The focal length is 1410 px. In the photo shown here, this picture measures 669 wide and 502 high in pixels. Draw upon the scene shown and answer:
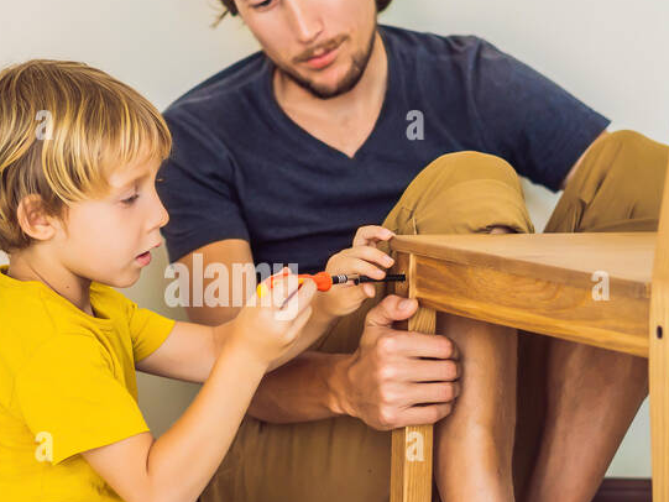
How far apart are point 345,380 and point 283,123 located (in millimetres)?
509

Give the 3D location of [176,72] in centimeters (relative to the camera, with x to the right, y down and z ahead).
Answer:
(-24, -27, 214)

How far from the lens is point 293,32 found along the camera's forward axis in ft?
6.12

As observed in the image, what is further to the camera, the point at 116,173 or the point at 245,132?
the point at 245,132

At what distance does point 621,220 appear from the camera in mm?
1671

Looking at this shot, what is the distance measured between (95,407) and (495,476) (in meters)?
0.43

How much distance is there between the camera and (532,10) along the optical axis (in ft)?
7.12

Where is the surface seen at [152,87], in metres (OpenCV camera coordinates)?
(-0.28, -0.25, 2.14)

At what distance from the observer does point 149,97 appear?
215 centimetres

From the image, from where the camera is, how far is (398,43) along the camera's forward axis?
2042 millimetres

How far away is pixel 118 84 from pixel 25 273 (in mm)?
232

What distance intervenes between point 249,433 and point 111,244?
0.37 metres

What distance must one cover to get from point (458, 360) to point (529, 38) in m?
0.80

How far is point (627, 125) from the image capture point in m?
2.17

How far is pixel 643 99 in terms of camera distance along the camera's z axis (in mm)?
2176

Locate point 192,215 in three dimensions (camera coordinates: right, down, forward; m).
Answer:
(-0.19, -0.05, 1.89)

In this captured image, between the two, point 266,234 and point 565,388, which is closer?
point 565,388

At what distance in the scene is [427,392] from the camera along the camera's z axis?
149 cm

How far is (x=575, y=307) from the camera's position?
1.31m

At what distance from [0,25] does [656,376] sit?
4.11ft

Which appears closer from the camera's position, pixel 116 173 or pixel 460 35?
pixel 116 173
